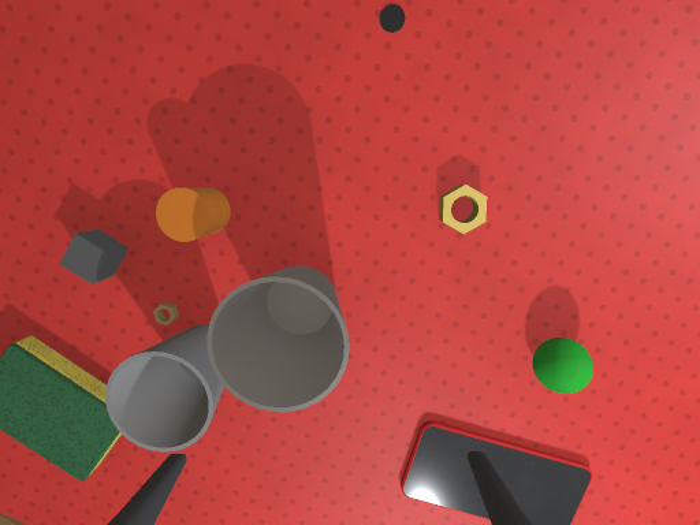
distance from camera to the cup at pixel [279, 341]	33.5 centimetres
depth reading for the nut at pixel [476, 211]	32.2 centimetres
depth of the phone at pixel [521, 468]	36.6 centimetres
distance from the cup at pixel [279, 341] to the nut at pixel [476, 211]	18.2 centimetres
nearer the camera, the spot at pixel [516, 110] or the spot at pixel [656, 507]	The spot at pixel [516, 110]
